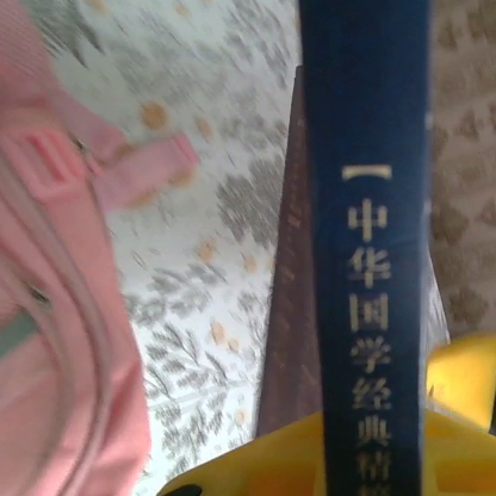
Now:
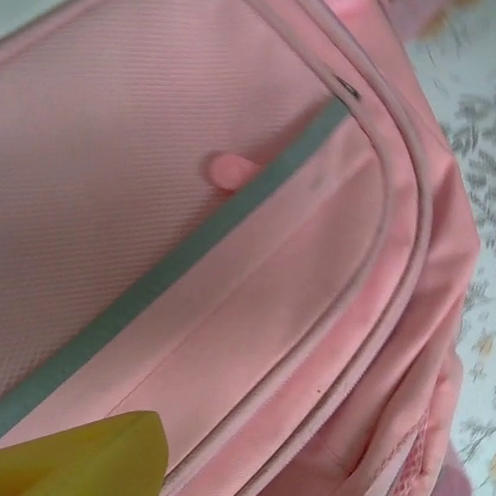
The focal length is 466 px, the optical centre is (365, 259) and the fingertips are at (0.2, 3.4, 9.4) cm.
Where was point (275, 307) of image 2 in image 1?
out of view
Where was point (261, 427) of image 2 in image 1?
out of view
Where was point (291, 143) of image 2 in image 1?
out of view
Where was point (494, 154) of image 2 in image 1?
[177, 326]
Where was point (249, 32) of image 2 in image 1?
out of view
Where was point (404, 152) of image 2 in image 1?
[87, 358]
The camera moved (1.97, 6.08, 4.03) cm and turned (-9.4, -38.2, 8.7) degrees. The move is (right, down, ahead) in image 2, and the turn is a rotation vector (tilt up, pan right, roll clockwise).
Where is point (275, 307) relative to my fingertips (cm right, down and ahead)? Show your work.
Same point in image 1: out of view, so can't triangulate
Depth by eye ≈ 17.8 cm
Right of the camera = (x - centre x) * depth / focal length = (275 - 365) * 17.8 / 466 = -3.4 cm
Down from the camera = (y - centre y) * depth / focal length = (307 - 259) * 17.8 / 466 = 1.8 cm
From the fingertips = (right, down, depth) - fingertips = (-3.4, 1.8, 17.8) - (0.2, 3.4, 9.4) = (-3.6, -1.6, 8.4) cm
Between the fingers? no
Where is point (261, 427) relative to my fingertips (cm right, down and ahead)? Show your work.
Same point in image 1: out of view, so can't triangulate
Depth by eye ≈ 17.8 cm
Right of the camera = (x - centre x) * depth / focal length = (261 - 365) * 17.8 / 466 = -4.0 cm
Down from the camera = (y - centre y) * depth / focal length = (427 - 259) * 17.8 / 466 = 6.4 cm
From the fingertips = (right, down, depth) - fingertips = (-4.0, 6.4, 17.8) - (0.2, 3.4, 9.4) = (-4.2, 3.0, 8.4) cm
Between the fingers? no
